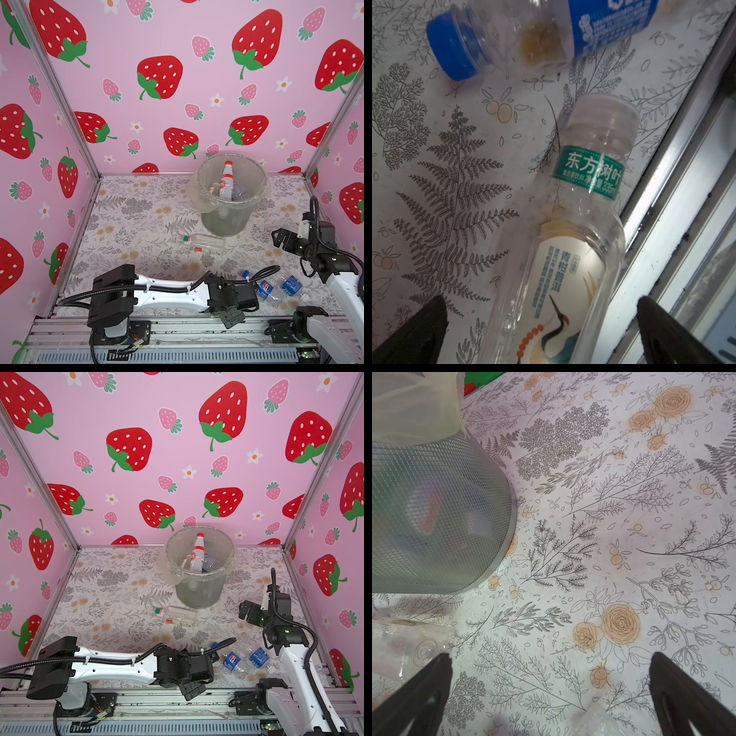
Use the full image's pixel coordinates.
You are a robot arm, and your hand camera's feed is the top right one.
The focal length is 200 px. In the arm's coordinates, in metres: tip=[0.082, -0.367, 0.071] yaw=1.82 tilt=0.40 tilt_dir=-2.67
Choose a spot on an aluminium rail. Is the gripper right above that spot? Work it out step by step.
Aluminium rail: at (685, 221)
Going straight down, the gripper lands at: (545, 299)
Gap right in the image ~ 0.096 m
Gap up in the image ~ 0.024 m
Image right, in the arm's axes = (cos(yaw), sin(yaw)) = (cos(1.82), sin(1.82)) = (-0.247, 0.969)
Image up, in the arm's axes = (-sin(yaw), cos(yaw)) = (-0.969, -0.247)
Move = gap right * image right + gap up * image up = 0.096 * (-0.247, 0.969) + 0.024 * (-0.969, -0.247) = (-0.047, 0.087) m
Target = tip + move = (0.082, -0.367) + (-0.047, 0.087) = (0.035, -0.280) m
Distance to move = sqrt((-0.047)**2 + 0.087**2) = 0.099 m
Lined up (within 0.02 m)? 0.099 >= 0.02, so no
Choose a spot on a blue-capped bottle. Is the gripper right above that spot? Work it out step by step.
Blue-capped bottle: at (512, 34)
Going straight down, the gripper lands at: (545, 299)
Gap right in the image ~ -0.019 m
Gap up in the image ~ 0.125 m
Image right, in the arm's axes = (cos(yaw), sin(yaw)) = (cos(1.82), sin(1.82)) = (-0.247, 0.969)
Image up, in the arm's axes = (-sin(yaw), cos(yaw)) = (-0.969, -0.247)
Move = gap right * image right + gap up * image up = -0.019 * (-0.247, 0.969) + 0.125 * (-0.969, -0.247) = (-0.116, -0.049) m
Target = tip + move = (0.082, -0.367) + (-0.116, -0.049) = (-0.034, -0.416) m
Distance to move = sqrt((-0.116)**2 + (-0.049)**2) = 0.126 m
Lined up (within 0.02 m)? 0.126 >= 0.02, so no
